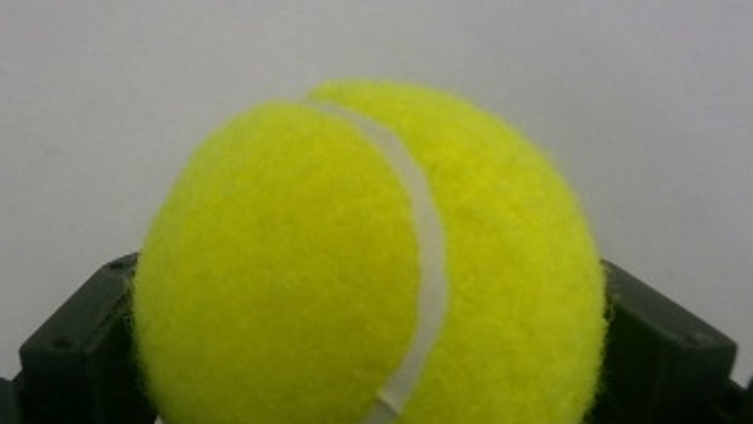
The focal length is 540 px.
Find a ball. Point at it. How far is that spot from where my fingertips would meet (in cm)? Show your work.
Where the fingertips would meet: at (355, 324), depth: about 11.2 cm
Ball: at (369, 324), depth: about 6.0 cm
Forward = object depth - fingertip depth = 6.0 - 11.2 = -5.2 cm
Right of the fingertips: about -0.3 cm
Down from the fingertips: about -0.3 cm
Total distance = sqrt(forward^2 + right^2 + down^2) = sqrt((-5.2)^2 + (-0.3)^2 + (-0.3)^2) = 5.2 cm
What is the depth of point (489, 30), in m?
0.144
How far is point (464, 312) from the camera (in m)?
0.060
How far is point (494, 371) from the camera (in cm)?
6.1
